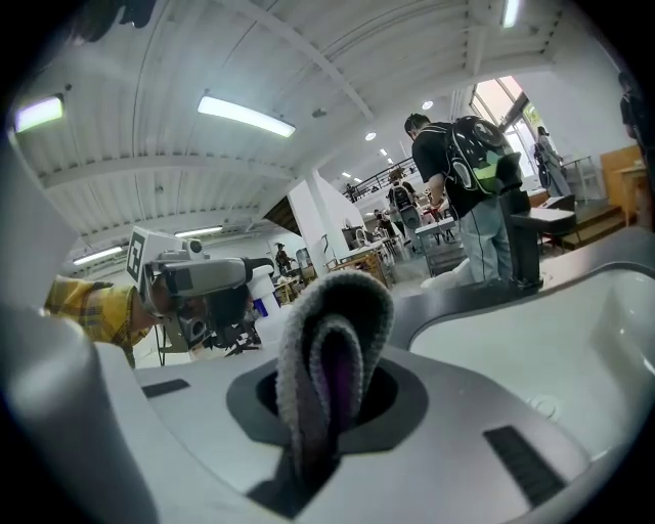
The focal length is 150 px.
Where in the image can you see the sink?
(572, 339)

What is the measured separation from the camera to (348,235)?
3.337 meters

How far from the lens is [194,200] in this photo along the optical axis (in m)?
2.371

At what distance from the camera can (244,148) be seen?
1.877 metres

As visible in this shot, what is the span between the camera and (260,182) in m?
2.964

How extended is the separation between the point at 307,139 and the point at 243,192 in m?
1.814

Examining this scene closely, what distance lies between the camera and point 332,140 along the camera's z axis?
237.2 cm

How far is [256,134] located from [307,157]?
118.9 centimetres

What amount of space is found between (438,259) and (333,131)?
275.8 centimetres

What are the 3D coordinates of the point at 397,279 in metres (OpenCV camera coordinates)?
(1.159, 0.281, 2.553)

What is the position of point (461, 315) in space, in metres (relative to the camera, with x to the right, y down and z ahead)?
(0.207, 0.083, 0.197)

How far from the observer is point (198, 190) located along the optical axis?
218.7 centimetres

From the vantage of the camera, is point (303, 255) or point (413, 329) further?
point (303, 255)

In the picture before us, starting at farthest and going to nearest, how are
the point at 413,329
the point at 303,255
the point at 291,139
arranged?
the point at 303,255, the point at 291,139, the point at 413,329

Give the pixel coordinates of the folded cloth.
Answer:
[333, 357]

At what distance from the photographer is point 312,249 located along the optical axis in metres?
3.627

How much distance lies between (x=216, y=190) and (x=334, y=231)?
250.5cm

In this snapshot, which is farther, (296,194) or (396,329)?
(296,194)

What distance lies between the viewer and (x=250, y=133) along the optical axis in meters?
1.644
